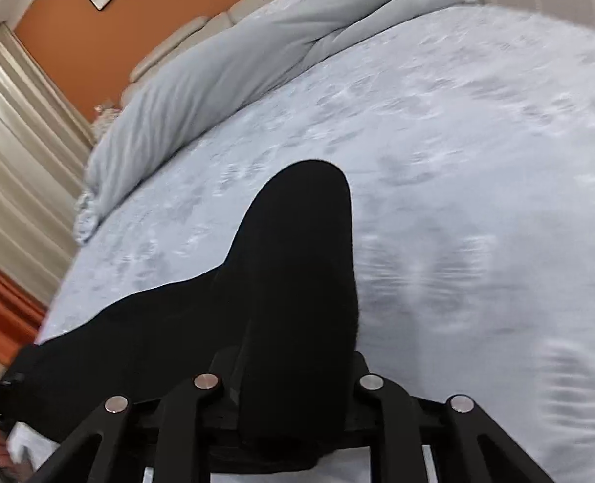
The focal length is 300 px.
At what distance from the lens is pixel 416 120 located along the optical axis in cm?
28.7

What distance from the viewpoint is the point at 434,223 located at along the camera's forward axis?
195mm

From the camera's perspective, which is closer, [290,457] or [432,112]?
[290,457]

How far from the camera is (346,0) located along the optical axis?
702mm

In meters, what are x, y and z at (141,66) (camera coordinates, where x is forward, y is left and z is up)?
(1.458, 0.967, 1.095)

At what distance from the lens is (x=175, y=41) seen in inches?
53.52

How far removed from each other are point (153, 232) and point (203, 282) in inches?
12.07

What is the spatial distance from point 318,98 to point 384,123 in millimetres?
243

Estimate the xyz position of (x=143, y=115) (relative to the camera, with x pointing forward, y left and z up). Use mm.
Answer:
(777, 466, 385)

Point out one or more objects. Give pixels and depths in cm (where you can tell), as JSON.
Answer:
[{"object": "pants", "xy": [296, 270]}, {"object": "rolled grey duvet", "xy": [213, 90], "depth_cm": 75.9}, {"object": "pale bedspread", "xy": [511, 197], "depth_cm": 16.9}]

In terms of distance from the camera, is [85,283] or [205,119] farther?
[205,119]

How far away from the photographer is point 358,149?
31.1cm

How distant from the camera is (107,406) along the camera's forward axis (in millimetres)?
59

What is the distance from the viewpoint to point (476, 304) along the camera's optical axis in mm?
143

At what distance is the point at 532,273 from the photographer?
0.132 meters

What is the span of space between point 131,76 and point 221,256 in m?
1.844

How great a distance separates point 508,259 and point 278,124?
469 mm

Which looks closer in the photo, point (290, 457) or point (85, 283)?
point (290, 457)
